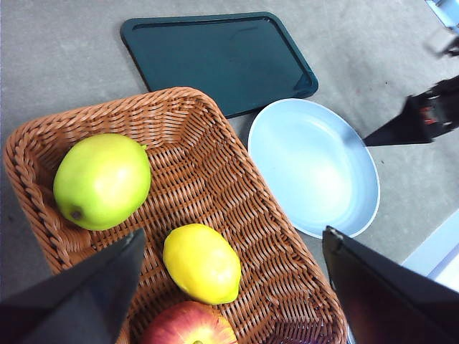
Before approaching the red-yellow apple near 188,326, how far must I move horizontally and vertically to be lined up?
left: 0.035 m, down: 0.125 m
Before approaching the flat black tray near 214,57, how far must I move horizontally and vertically to be lined up?
left: 0.028 m, up: 0.063 m
Before approaching the yellow-green lemon near 201,263, how far must I move horizontally and vertically to be lined up?
left: 0.028 m, down: 0.091 m
Please say whether the green apple near 102,180 lies to the right of the robot's hand.
no
Check whether the brown wicker basket near 236,208 sits less than 0.087 m away from the jaw tips.
no
the depth at the yellow-green lemon near 201,263?
roughly 0.266 m
How far must you still advance to be level with the flat black tray near 214,57?
roughly 0.370 m
